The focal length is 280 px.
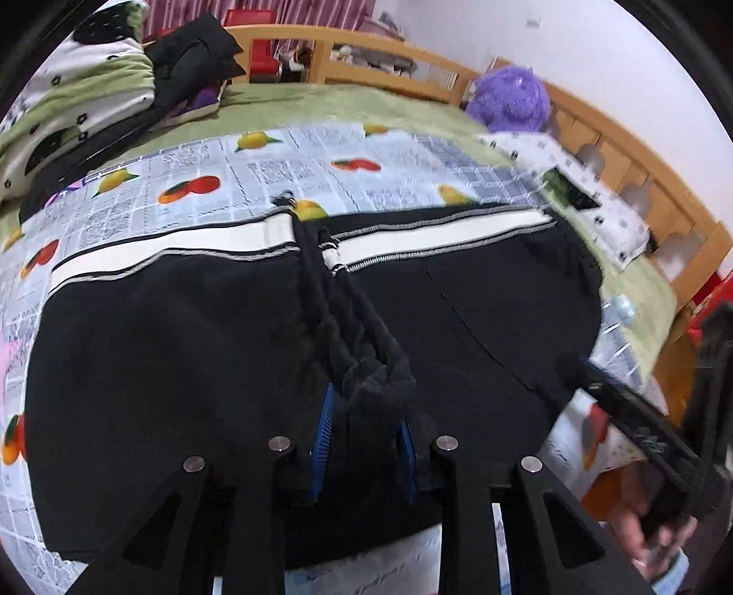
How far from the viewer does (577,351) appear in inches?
9.33

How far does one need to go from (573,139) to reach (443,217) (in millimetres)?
1057

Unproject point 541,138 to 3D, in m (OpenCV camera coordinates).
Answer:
(0.686, -0.640, 0.824)

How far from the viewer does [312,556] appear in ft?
0.324

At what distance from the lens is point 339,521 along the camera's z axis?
0.108 m

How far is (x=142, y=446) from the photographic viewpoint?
0.107 metres

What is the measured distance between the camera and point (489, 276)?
286 mm

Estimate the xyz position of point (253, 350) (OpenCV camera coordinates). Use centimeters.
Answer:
(-7.1, 3.3, 16.5)

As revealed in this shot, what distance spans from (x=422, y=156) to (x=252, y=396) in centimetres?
49.0

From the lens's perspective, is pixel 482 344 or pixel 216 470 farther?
pixel 482 344

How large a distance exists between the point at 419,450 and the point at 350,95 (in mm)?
976

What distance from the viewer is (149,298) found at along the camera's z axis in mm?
167

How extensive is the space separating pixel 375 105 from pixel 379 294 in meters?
0.790

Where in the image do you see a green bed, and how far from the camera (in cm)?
(347,105), 67.8 cm

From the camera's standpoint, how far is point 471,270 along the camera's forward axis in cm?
28.5

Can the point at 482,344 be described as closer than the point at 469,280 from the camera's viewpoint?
Yes

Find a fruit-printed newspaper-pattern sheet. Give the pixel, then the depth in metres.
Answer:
[256,168], 0.344 metres

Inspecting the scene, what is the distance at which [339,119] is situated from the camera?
0.575 meters

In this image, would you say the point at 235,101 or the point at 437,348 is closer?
the point at 437,348
